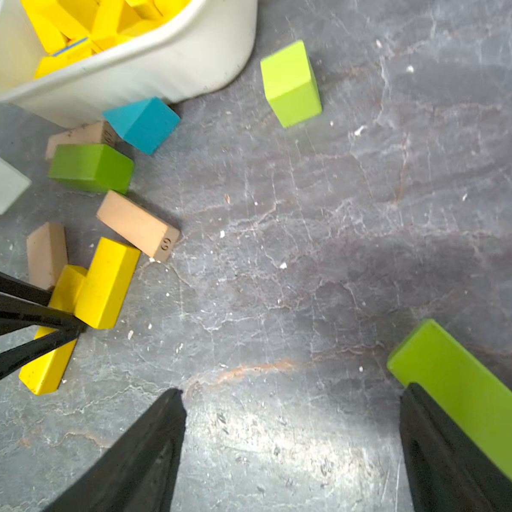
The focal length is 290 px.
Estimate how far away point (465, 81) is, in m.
0.170
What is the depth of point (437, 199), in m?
0.162
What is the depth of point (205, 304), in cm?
20.0
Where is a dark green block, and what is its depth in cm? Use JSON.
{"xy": [91, 167], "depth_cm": 22.6}
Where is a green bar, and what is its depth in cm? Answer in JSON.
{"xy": [475, 407], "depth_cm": 11.4}
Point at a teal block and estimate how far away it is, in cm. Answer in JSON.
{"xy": [143, 123], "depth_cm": 22.5}
